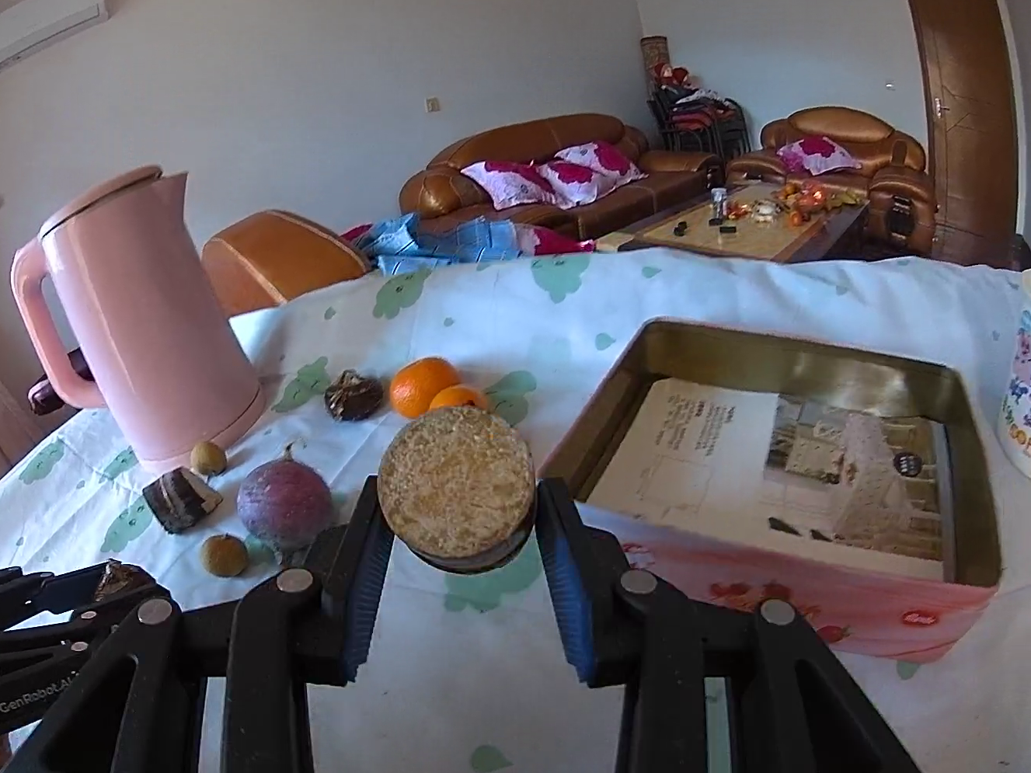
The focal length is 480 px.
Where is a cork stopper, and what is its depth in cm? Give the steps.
Location: (458, 471)
Edges: (378, 488), (534, 488)
Size in the image = 534 - 378 = 156 px
True size ≈ 3.4 cm
Distance = focal length × true size / size in the image = 480 × 3.4 / 156 = 10.5 cm
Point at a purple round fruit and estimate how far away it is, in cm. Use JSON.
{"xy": [285, 506], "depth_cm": 21.5}
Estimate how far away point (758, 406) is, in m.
0.239
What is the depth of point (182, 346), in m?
0.319
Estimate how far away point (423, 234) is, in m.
1.489
